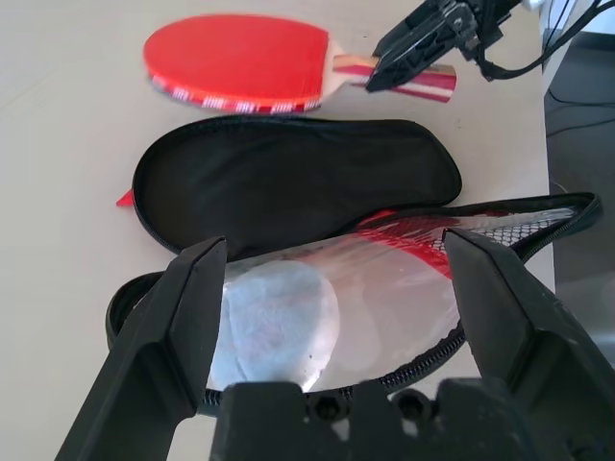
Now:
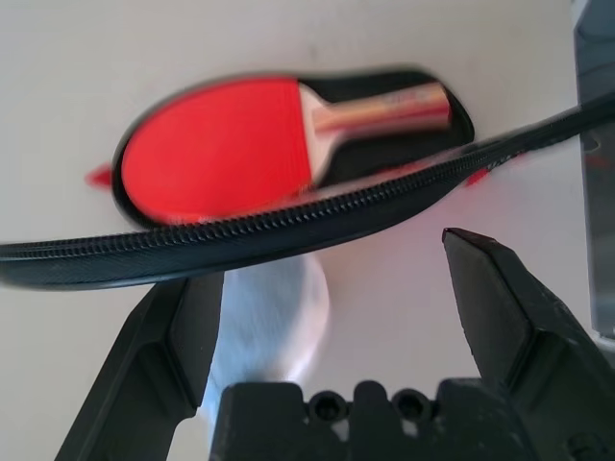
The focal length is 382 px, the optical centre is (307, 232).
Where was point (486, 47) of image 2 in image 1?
[472, 106]
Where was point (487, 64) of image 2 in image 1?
[473, 122]
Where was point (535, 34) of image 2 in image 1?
[514, 98]
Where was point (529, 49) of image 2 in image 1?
[510, 110]
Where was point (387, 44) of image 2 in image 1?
[384, 99]
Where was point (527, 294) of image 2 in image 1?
on the gripper
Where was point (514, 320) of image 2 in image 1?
on the gripper
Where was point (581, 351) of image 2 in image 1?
on the gripper
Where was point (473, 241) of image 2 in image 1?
on the gripper
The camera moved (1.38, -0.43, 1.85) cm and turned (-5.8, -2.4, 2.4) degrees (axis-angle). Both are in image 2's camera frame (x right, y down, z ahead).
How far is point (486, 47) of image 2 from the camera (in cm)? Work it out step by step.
Match in image 1: (472, 106)
Lens distortion: small
With the camera's turn undone = (472, 106) rotated by (5.8, 2.4, -2.4) degrees = (492, 51)
Disparity in x = 492 - 486 = 6 px, too small to triangulate
Depth by eye ≈ 36.0 cm
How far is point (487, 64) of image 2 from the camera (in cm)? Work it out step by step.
Match in image 1: (473, 122)
Lens distortion: small
With the camera's turn undone = (473, 122) rotated by (5.8, 2.4, -2.4) degrees = (493, 68)
Disparity in x = 493 - 487 = 6 px, too small to triangulate
Depth by eye ≈ 34.8 cm
